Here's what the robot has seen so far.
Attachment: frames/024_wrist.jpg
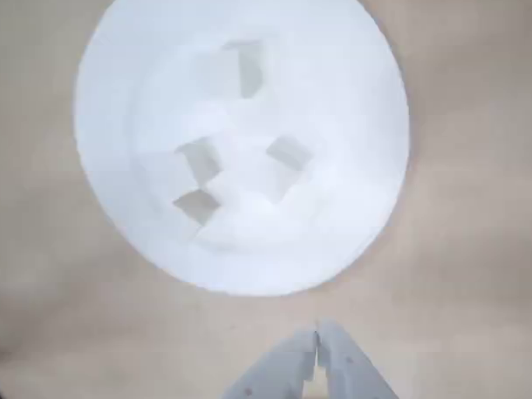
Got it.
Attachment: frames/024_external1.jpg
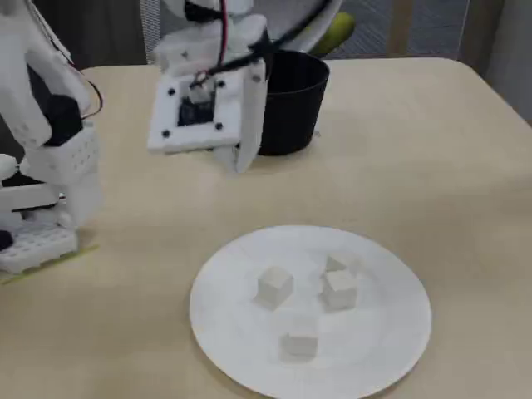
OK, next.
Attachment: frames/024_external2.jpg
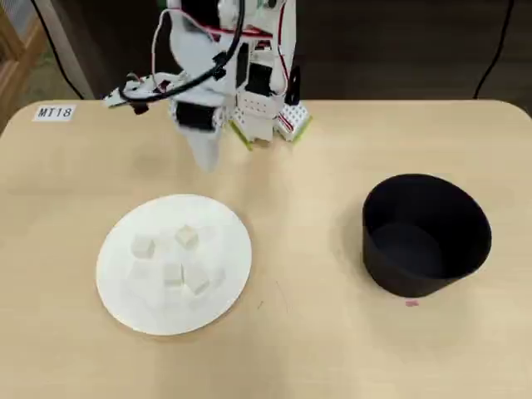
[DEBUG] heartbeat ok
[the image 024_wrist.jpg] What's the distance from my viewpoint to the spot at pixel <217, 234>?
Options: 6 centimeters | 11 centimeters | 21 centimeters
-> 21 centimeters
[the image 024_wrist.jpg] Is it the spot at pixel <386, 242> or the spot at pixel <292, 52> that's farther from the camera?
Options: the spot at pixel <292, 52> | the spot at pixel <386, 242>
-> the spot at pixel <386, 242>
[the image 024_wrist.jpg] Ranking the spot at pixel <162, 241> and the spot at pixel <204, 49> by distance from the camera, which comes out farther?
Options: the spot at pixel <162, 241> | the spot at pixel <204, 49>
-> the spot at pixel <162, 241>
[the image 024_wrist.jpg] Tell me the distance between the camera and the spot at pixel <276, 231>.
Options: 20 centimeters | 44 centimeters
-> 20 centimeters
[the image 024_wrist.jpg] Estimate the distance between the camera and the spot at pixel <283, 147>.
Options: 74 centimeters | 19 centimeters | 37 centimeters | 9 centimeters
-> 19 centimeters
